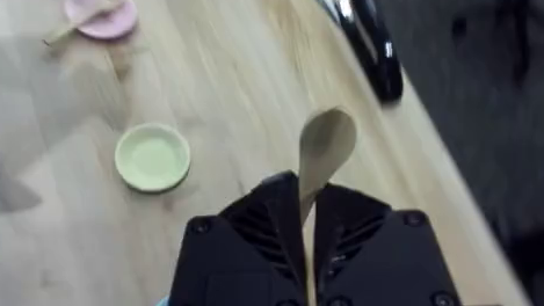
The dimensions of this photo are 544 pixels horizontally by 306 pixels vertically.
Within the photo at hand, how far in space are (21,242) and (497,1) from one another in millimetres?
2333

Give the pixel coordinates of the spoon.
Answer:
(319,164)

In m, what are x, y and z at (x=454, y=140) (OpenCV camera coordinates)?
(0.778, -0.052, 1.759)

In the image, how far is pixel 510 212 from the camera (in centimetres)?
170.2

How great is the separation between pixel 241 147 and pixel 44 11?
287mm

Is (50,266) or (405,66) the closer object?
(50,266)

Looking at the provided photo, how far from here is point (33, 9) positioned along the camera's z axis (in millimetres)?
526

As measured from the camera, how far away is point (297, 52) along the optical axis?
23.97 inches

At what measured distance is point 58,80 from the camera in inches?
19.77

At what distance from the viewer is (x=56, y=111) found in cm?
48.8

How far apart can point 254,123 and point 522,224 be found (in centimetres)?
160.5

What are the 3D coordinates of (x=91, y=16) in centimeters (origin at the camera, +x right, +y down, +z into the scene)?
(-21.7, -16.5, 52.8)

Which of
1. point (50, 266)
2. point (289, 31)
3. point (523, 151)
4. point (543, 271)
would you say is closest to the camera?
point (50, 266)

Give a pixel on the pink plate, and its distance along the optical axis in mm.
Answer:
(103, 13), 539 mm

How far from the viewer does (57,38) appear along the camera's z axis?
1.673 ft

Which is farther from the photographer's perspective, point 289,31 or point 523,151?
point 523,151

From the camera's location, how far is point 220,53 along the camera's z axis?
22.58 inches

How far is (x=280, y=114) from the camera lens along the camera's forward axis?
1.851 feet

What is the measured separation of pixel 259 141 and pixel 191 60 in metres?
0.138
